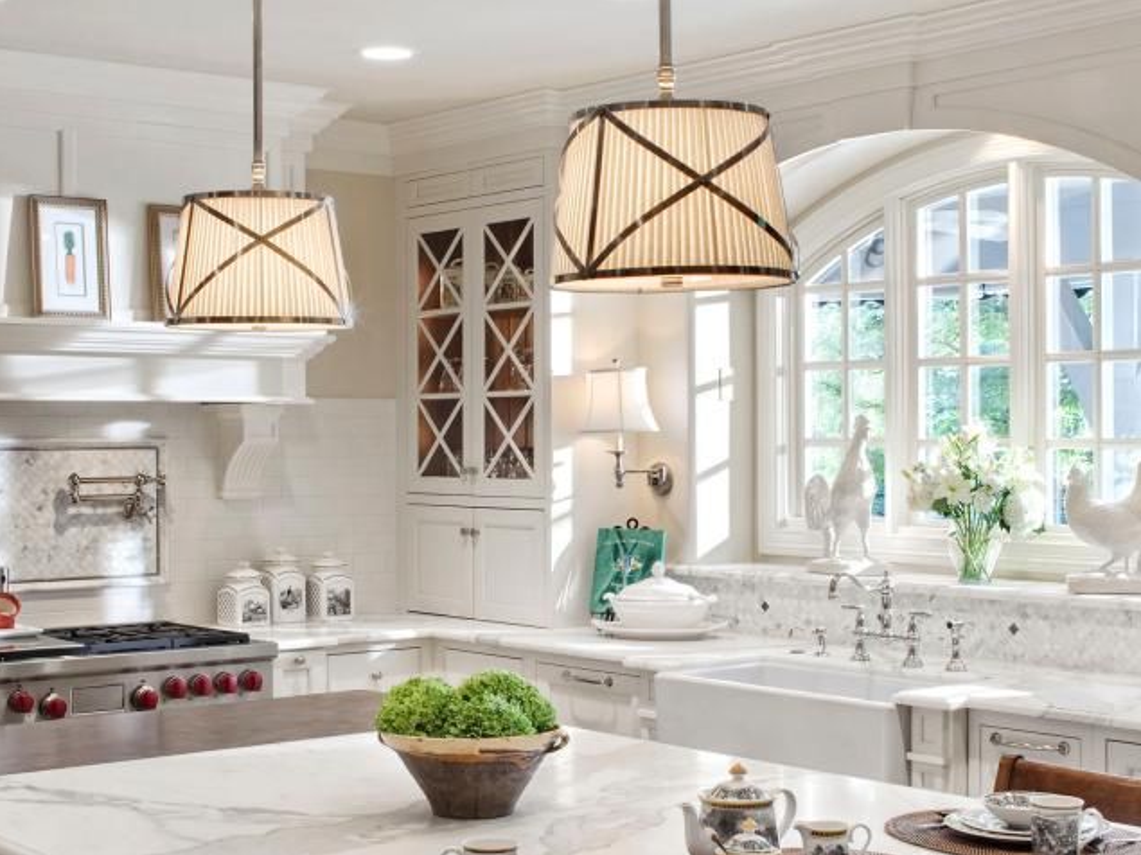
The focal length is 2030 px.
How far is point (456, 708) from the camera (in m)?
3.342
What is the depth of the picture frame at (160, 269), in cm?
613.3
